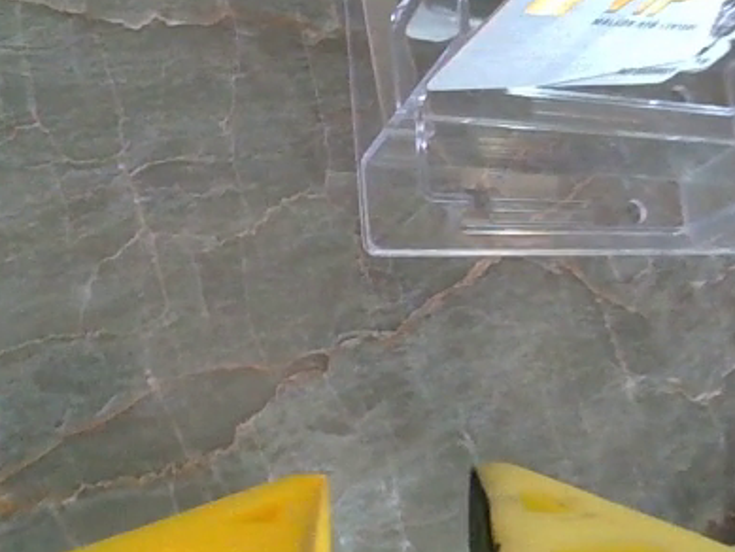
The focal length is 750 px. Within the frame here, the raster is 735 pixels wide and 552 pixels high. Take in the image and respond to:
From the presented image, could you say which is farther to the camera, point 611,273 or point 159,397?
point 611,273

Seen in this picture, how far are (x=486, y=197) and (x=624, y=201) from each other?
0.146 feet

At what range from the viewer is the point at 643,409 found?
19.6cm

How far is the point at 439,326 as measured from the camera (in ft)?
0.580

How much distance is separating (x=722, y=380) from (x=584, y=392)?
0.158 feet

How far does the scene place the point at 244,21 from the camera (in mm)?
170

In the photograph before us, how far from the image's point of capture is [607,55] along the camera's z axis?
162 millimetres

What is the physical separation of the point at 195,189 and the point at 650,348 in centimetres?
12.6

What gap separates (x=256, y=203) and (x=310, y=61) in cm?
3.8

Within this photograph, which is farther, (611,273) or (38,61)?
(611,273)

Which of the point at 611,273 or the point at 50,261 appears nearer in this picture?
the point at 50,261

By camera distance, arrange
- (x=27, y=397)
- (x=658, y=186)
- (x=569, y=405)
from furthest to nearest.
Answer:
(x=658, y=186), (x=569, y=405), (x=27, y=397)

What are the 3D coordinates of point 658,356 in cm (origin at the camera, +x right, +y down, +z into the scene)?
(7.9, 2.2, 20.0)

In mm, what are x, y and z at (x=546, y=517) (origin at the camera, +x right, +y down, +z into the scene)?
(19, 25, 77)

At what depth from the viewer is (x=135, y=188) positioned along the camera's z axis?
0.155m

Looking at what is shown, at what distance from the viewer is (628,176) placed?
20.5 cm

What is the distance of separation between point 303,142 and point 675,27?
0.087 m

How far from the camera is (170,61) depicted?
0.162 metres

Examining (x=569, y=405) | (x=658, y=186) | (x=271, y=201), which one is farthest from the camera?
(x=658, y=186)

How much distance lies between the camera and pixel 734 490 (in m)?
0.203

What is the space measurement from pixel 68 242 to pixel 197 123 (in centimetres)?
3.7

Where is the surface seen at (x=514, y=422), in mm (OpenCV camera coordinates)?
(36, 35, 180)

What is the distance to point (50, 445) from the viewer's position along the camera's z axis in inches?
5.61
